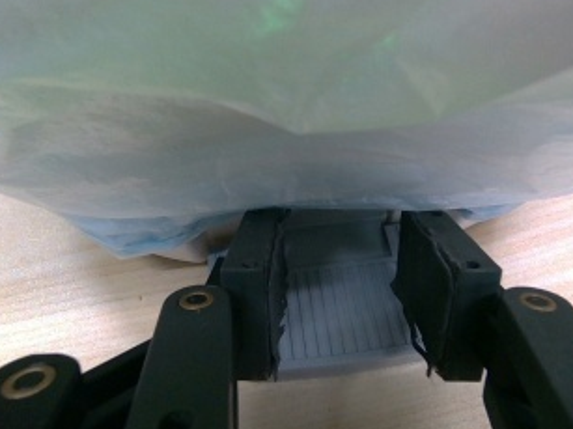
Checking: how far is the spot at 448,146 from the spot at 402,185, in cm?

~1.4 cm

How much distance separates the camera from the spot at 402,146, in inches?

~3.0 in

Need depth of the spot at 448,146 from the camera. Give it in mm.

~75 mm

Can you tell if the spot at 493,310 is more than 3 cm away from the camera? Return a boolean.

True

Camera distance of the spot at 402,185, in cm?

~8.5 cm

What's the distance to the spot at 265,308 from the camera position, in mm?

~76 mm

